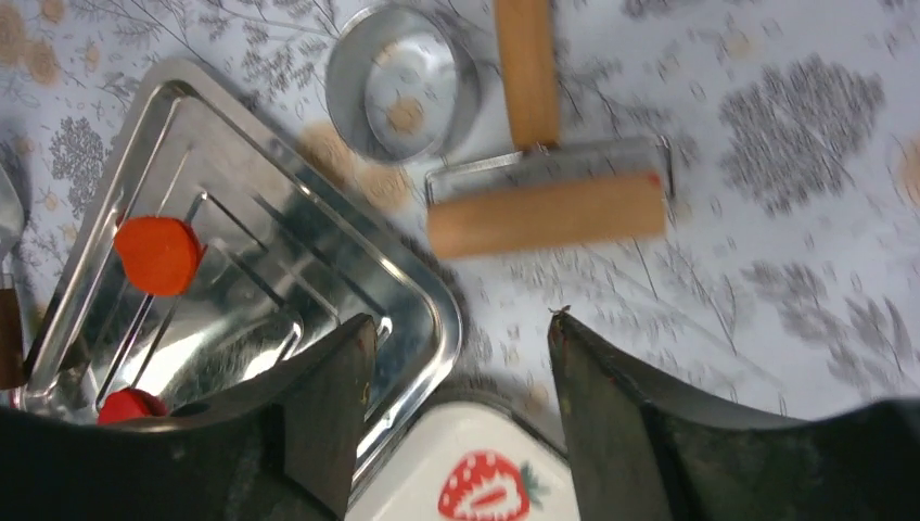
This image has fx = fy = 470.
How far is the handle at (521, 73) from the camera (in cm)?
20.7
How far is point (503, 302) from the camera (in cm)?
24.9
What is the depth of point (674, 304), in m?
0.222
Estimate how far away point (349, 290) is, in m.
0.278
